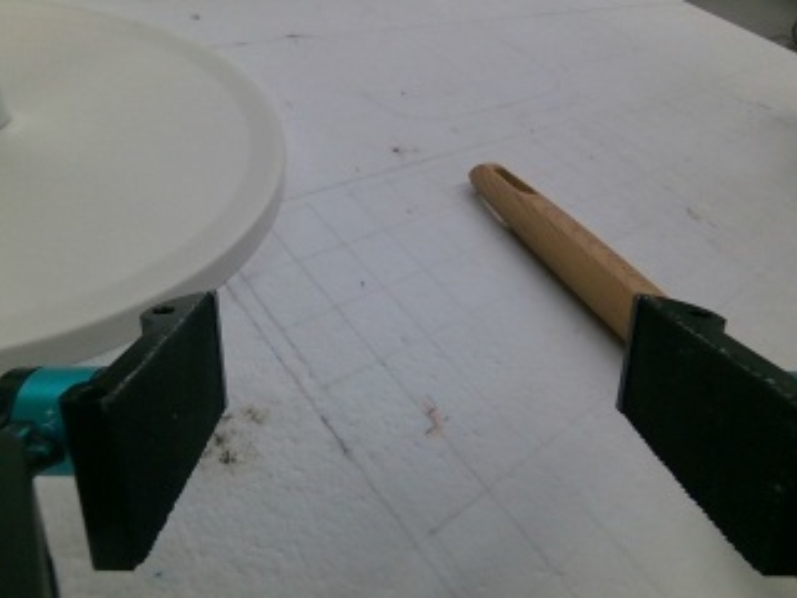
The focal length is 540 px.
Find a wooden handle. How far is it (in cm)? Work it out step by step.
Pixel: (596, 272)
Opposite edges: (542, 261), (578, 223)
Size in the image = √((578 − 542)² + (261 − 223)²) = 52 px
True size ≈ 1.9 cm
Depth = focal length × true size / size in the image = 540 × 1.9 / 52 = 19.7 cm
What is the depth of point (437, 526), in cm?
13.3
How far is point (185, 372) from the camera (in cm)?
8.7
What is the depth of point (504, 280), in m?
0.201
